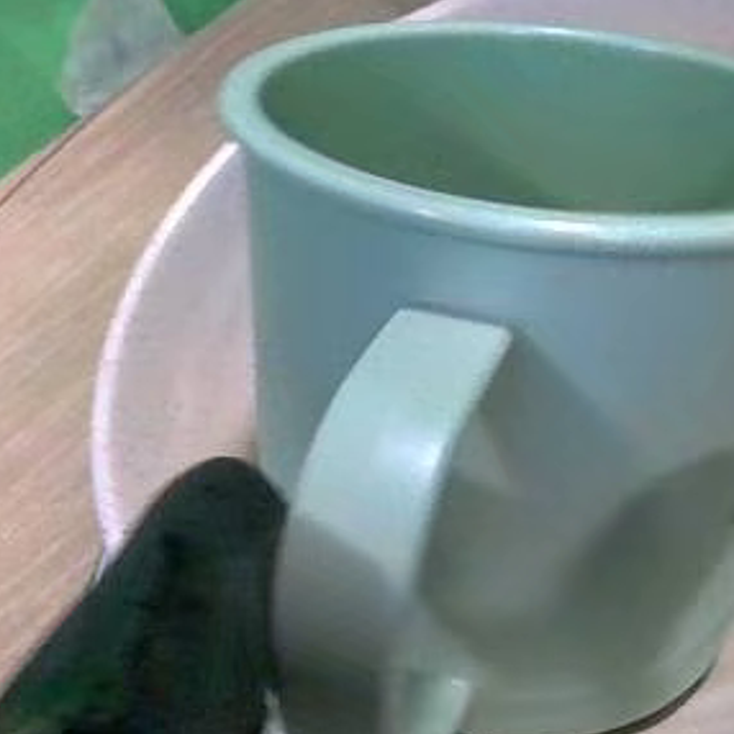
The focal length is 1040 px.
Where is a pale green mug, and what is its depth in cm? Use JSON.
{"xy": [550, 255], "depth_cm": 9.8}
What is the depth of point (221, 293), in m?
0.182
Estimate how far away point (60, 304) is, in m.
0.276
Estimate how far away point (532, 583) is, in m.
0.119
